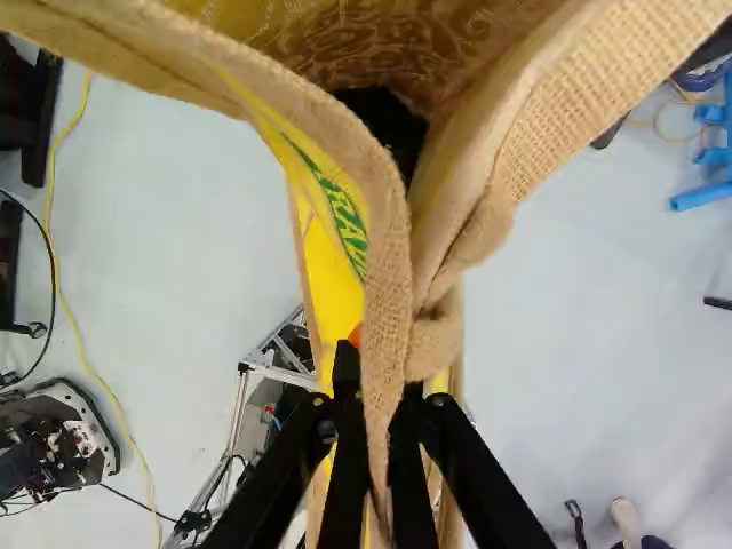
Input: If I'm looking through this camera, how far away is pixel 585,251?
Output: 1053 millimetres from the camera.
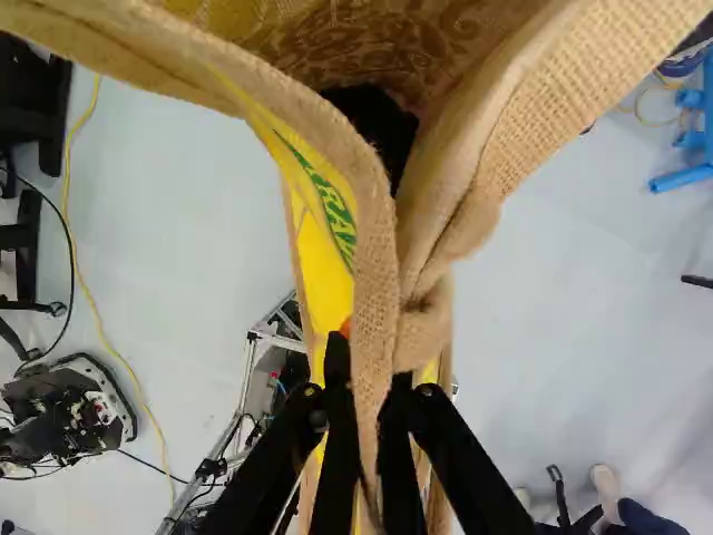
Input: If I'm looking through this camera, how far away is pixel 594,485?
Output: 1422 millimetres from the camera.
